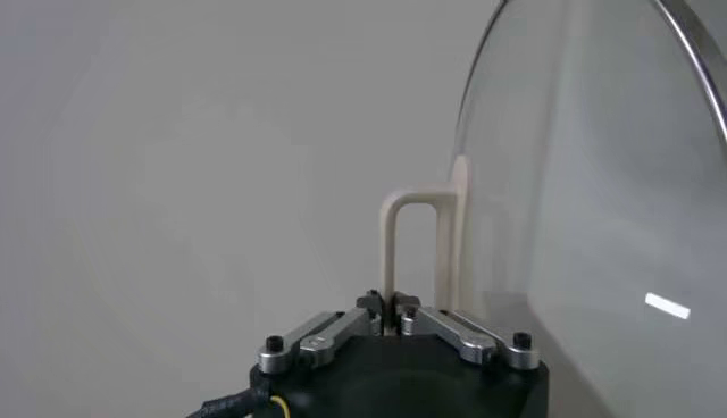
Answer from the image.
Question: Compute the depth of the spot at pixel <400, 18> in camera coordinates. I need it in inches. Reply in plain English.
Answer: From the viewpoint of this photo, the spot at pixel <400, 18> is 19 in away.

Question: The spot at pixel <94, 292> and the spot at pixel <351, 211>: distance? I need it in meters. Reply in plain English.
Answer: The spot at pixel <94, 292> and the spot at pixel <351, 211> are 0.40 m apart.

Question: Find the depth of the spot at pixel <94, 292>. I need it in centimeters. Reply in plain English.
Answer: Relative to the camera, the spot at pixel <94, 292> sits at a depth of 54 cm.

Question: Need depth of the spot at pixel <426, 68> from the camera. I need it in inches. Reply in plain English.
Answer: Relative to the camera, the spot at pixel <426, 68> sits at a depth of 19 in.

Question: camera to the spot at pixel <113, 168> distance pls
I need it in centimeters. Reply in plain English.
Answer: In this image, the depth of the spot at pixel <113, 168> is roughly 51 cm.

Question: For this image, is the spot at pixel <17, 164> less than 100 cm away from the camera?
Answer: Yep.

